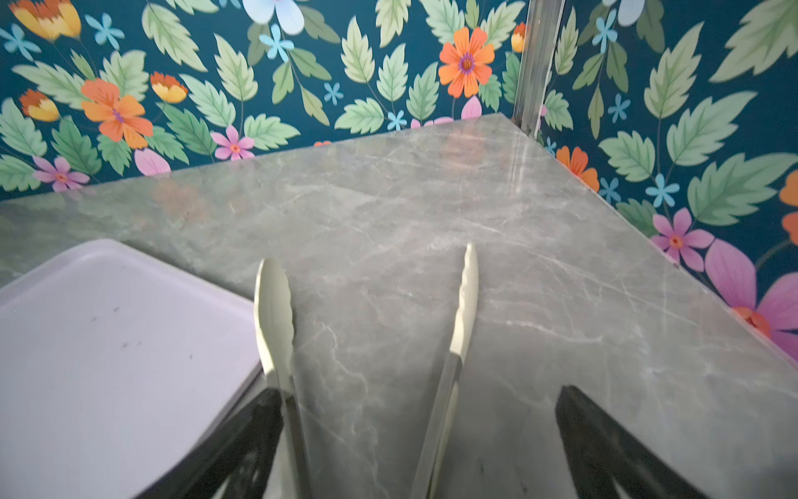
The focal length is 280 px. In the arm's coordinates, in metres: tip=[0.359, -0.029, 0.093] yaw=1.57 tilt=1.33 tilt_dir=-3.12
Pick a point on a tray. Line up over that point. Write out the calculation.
Tray: pixel (108, 345)
Spot straight below the gripper: (429, 467)
Gap right in the image: about -0.237 m
Gap up in the image: about 0.073 m
Image right, in the arm's axes = (cos(yaw), sin(yaw)) = (cos(1.57), sin(1.57)) = (0.001, 1.000)
Image up, in the arm's axes = (-sin(yaw), cos(yaw)) = (-1.000, 0.001)
Move = gap right * image right + gap up * image up = -0.237 * (0.001, 1.000) + 0.073 * (-1.000, 0.001) = (-0.073, -0.237) m
Target = tip + move = (0.359, -0.029) + (-0.073, -0.237) = (0.286, -0.266) m
Length of the move = sqrt((-0.073)^2 + (-0.237)^2) = 0.248 m
Lined up already (within 0.02 m)? 0.248 >= 0.02, so no
